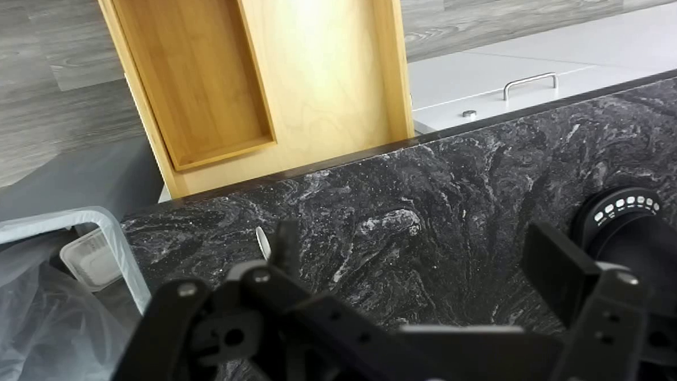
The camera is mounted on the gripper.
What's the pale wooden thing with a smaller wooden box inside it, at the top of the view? It's an open drawer with a wooden organizer tray in it.
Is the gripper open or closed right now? Wide open
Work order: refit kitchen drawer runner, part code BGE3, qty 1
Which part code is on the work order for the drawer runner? BGE3
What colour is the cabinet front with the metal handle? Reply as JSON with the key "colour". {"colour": "white"}
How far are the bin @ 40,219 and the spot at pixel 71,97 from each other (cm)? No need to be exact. From the bin @ 40,219 to the spot at pixel 71,97 it is 71 centimeters.
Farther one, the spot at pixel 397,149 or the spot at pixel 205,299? For the spot at pixel 397,149 versus the spot at pixel 205,299, the deeper object is the spot at pixel 397,149.
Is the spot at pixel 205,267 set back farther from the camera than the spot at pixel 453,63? No.
